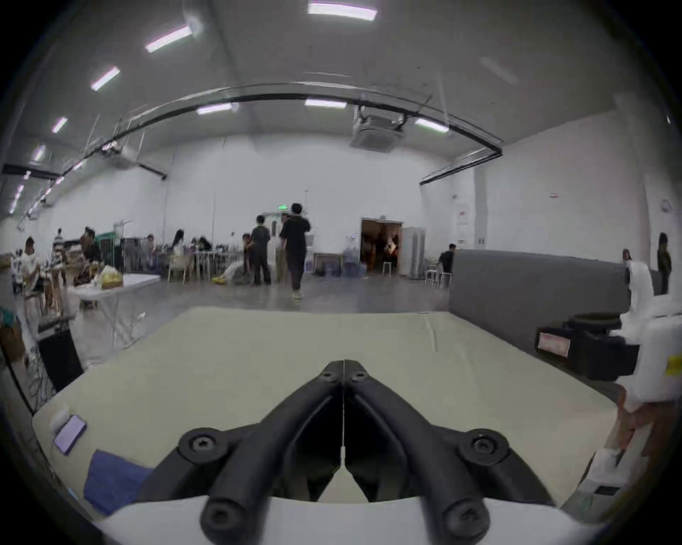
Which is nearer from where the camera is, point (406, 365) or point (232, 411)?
point (232, 411)

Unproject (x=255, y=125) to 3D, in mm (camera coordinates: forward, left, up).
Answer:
(5471, 3025, 5210)

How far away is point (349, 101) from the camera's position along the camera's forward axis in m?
2.826

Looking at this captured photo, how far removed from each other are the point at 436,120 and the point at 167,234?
953.8 cm

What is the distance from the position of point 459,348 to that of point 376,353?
43.2cm

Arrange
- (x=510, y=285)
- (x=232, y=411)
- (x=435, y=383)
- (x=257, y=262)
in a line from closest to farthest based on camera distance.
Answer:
(x=232, y=411) < (x=435, y=383) < (x=510, y=285) < (x=257, y=262)

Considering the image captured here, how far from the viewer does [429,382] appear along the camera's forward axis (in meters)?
0.621

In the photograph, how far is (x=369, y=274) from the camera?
24.250 ft

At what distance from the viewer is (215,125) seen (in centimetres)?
510.4

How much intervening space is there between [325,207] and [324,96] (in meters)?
4.291

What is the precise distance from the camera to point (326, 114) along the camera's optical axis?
5.293 meters

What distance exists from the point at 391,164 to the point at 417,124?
1.965 metres

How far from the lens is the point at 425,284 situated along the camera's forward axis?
6.030 metres

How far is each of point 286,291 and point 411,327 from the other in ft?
11.162

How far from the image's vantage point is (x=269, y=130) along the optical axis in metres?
6.102

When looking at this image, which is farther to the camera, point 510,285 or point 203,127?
point 203,127

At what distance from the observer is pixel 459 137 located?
17.782ft

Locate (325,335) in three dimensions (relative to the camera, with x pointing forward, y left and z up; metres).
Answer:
(1.029, 0.085, -0.329)

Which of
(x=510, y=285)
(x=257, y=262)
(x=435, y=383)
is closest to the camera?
(x=435, y=383)

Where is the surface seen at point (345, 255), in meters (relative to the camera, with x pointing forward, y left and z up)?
(6.833, -0.136, 0.589)

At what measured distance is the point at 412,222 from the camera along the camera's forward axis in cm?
742.9

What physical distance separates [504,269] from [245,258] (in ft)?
15.684

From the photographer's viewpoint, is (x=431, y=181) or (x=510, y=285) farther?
(x=431, y=181)
